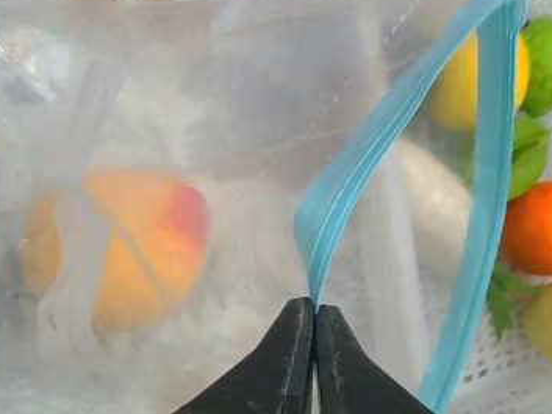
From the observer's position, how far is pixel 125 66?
0.384m

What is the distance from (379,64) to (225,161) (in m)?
0.123

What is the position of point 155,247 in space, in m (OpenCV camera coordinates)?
(-0.067, 0.023, 0.351)

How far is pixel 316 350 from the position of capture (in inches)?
4.49

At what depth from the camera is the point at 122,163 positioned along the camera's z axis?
1.239ft

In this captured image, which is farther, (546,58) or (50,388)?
(546,58)

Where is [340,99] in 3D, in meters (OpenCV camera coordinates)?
(0.046, -0.076, 0.438)

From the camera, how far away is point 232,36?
0.414 m

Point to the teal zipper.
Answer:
[483, 177]

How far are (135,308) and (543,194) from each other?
0.304 m

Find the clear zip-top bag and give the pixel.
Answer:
[21, 146]

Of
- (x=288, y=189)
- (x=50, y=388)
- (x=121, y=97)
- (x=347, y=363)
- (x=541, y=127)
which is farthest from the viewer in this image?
(x=541, y=127)

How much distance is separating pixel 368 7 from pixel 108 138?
6.65 inches

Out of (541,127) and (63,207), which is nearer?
(63,207)

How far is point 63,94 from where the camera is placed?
36.8 cm

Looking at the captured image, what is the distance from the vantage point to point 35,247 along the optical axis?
0.350 meters

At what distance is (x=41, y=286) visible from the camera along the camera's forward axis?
35.0 cm

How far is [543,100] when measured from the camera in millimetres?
451

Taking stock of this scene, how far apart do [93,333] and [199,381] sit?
0.074 meters
